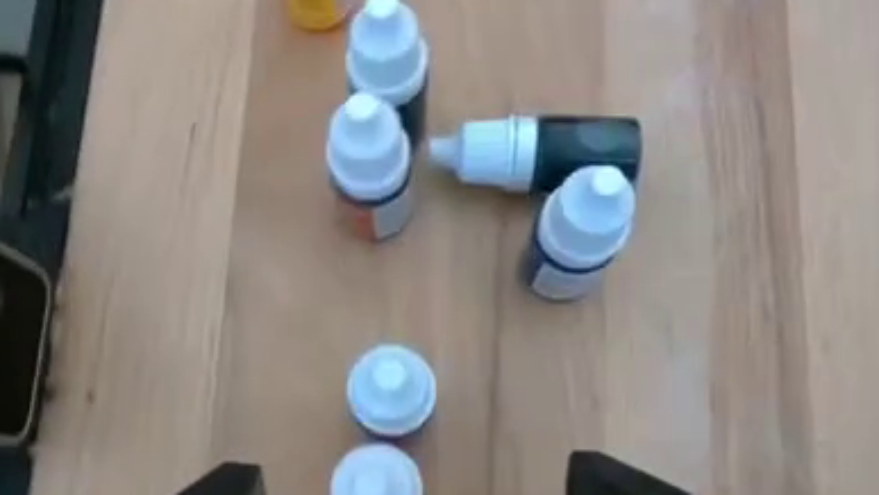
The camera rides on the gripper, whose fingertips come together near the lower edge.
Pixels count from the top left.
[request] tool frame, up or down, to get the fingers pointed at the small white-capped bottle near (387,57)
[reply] Up
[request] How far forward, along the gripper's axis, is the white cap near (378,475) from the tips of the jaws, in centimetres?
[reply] About 2.2 centimetres
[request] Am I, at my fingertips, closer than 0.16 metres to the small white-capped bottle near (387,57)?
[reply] Yep
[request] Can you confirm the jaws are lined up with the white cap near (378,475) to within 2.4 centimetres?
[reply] Yep
